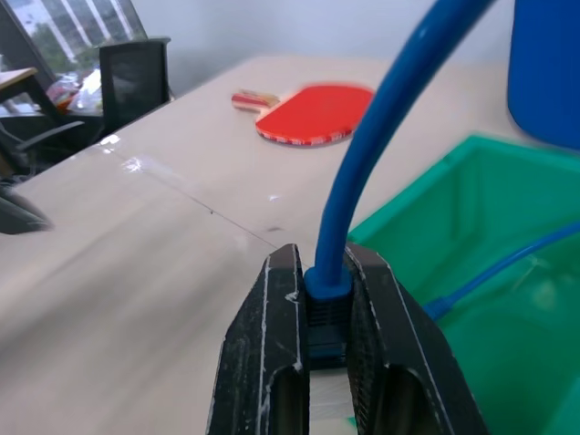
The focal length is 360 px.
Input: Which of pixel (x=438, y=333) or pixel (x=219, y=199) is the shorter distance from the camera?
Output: pixel (x=438, y=333)
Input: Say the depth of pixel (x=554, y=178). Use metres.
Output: 0.197 m
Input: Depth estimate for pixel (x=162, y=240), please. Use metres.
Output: 0.365 m
